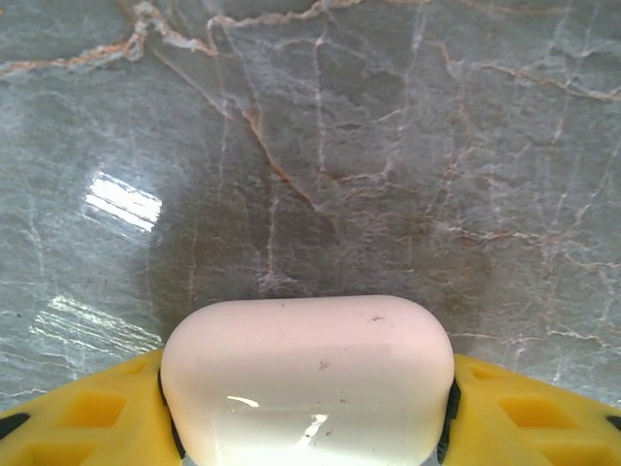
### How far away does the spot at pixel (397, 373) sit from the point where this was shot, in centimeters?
Approx. 7.0 cm

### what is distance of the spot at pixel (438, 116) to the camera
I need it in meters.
Approx. 0.069 m

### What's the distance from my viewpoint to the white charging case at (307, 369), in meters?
Approx. 0.069 m

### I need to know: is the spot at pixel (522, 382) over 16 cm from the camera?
No

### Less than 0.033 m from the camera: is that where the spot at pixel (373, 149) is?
No

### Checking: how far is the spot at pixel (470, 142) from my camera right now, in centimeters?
Approx. 7.1 cm

